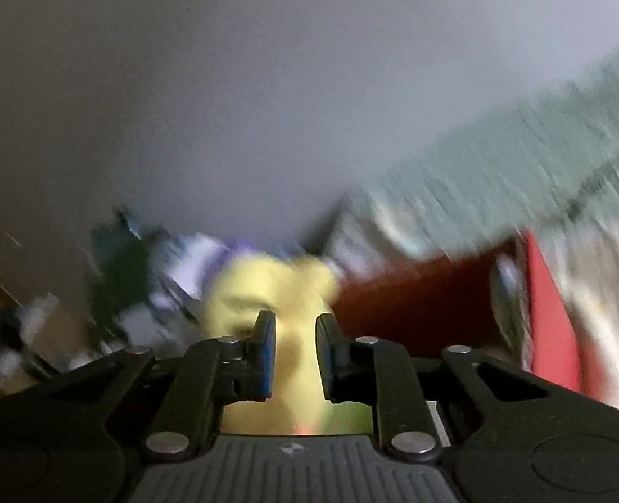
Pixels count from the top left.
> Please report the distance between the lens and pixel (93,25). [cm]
66.9 centimeters
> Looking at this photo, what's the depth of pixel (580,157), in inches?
14.4 inches
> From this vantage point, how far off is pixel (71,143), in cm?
95.4 centimeters
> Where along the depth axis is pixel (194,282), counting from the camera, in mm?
759 millimeters
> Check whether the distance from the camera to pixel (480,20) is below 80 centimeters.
yes
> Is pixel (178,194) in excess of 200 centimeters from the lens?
no
